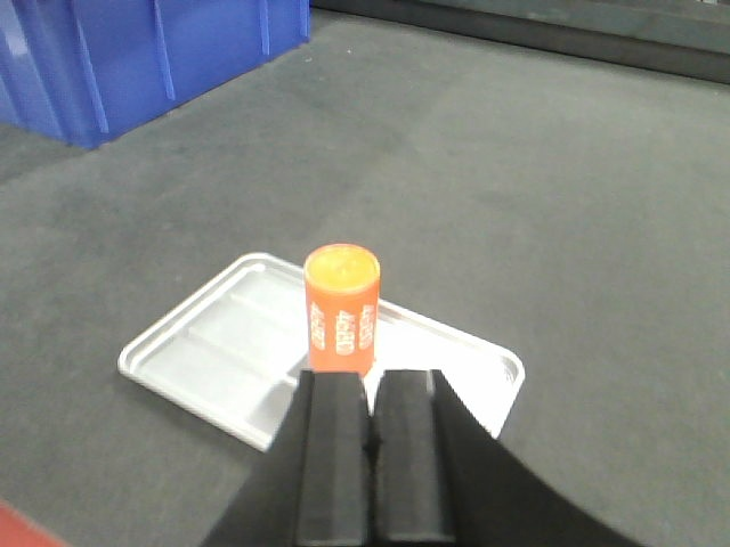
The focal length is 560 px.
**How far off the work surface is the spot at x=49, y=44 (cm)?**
Its height is 11.1 centimeters.

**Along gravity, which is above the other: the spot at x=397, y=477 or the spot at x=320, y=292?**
It's the spot at x=397, y=477.

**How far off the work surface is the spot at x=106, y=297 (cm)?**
Its height is 0.0 centimeters.

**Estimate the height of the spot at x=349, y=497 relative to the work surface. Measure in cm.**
It's 22.1 centimeters up.

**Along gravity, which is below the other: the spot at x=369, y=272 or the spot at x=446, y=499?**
The spot at x=369, y=272 is lower.

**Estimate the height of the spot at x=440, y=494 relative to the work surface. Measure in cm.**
It's 22.0 centimeters up.

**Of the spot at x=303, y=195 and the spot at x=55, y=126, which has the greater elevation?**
The spot at x=55, y=126 is higher.

